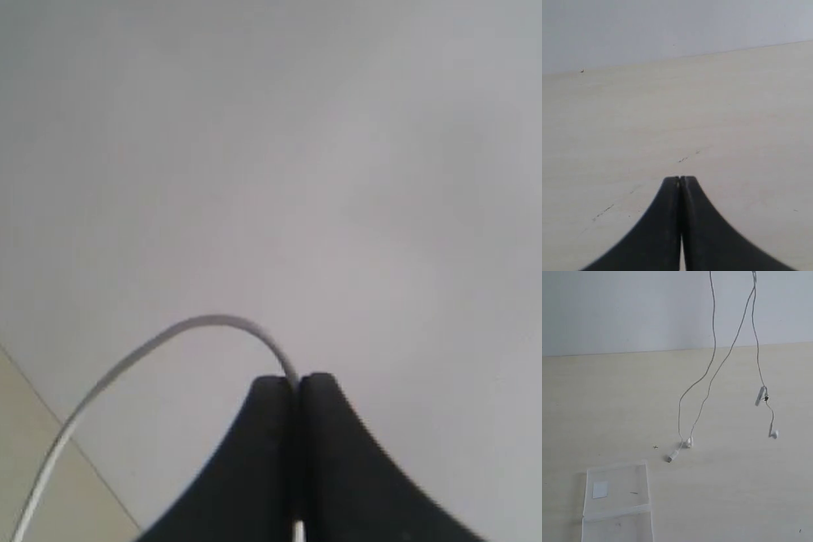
measured depth of the point at (469,169) = 47.7 cm
the point at (199,156) depth value = 61.0 cm
lens-to-point at (440,449) distance = 52.7 cm
